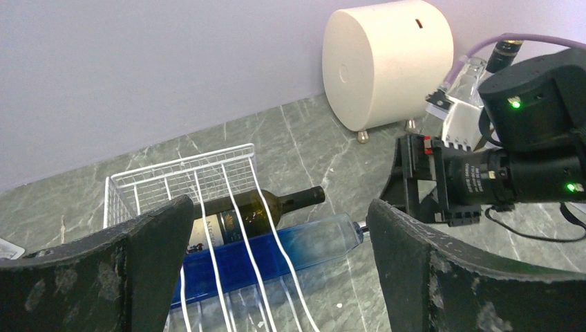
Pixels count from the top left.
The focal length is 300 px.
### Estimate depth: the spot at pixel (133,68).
0.552 meters.

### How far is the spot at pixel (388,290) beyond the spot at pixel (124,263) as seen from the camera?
0.031 meters.

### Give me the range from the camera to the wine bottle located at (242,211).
0.438 meters.

